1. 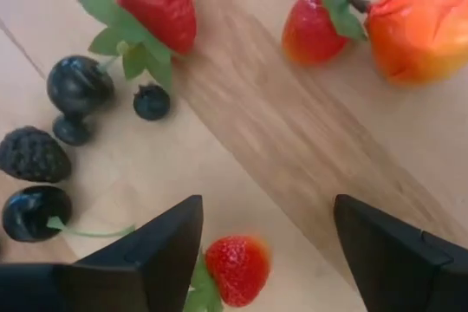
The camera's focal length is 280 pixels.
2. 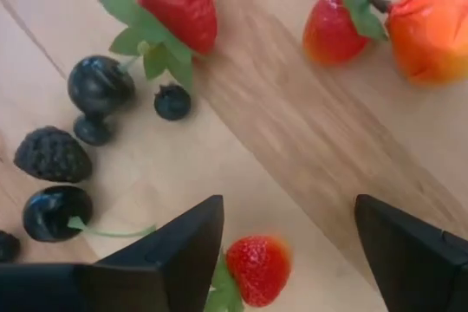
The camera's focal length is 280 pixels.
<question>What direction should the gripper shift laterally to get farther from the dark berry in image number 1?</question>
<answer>right</answer>
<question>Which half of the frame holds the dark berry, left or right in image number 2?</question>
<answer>left</answer>
